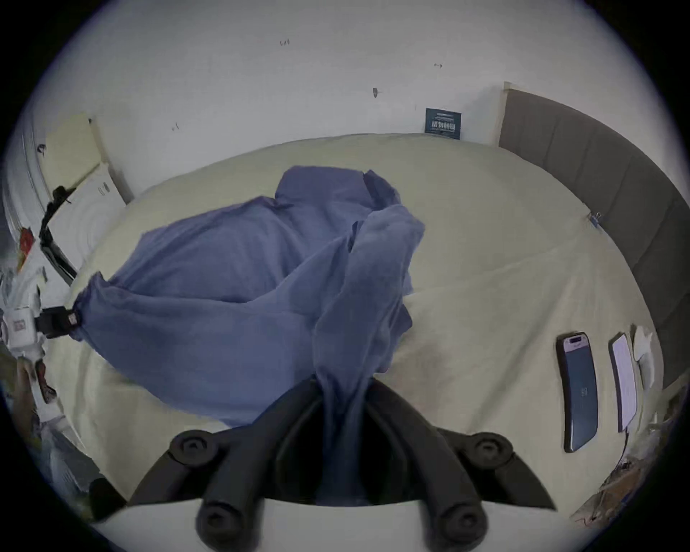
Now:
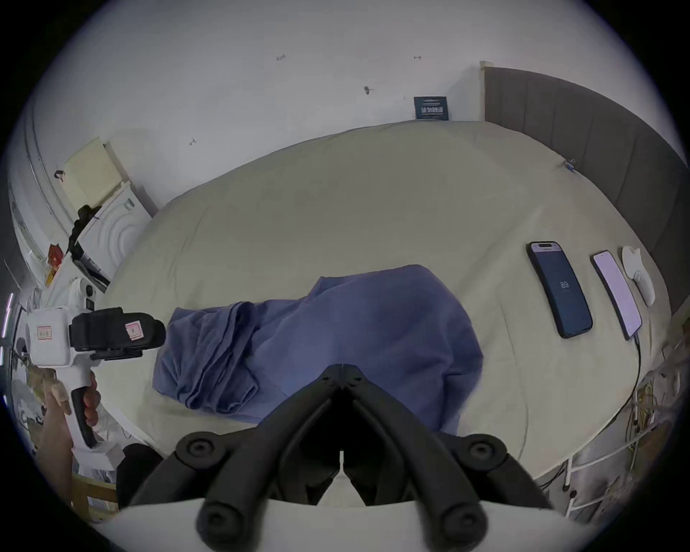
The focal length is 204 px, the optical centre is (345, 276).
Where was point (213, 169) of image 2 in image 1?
[195, 160]
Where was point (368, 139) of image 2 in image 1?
[371, 150]
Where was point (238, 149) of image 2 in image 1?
[223, 140]
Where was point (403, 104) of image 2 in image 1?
[413, 114]
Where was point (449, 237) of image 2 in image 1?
[475, 328]
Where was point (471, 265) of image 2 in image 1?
[496, 376]
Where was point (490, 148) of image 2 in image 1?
[514, 184]
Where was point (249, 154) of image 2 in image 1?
[235, 148]
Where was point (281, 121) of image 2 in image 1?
[275, 115]
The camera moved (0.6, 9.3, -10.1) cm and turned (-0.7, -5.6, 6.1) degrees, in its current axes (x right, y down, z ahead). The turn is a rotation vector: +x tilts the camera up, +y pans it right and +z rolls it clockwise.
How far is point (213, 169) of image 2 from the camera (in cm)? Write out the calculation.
In image 1: (195, 160)
Lens distortion: too large to triangulate
Depth by eye ≈ 95.2 cm
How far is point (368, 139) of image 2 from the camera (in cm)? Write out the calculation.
In image 1: (371, 150)
Lens distortion: too large to triangulate
Depth by eye ≈ 62.3 cm
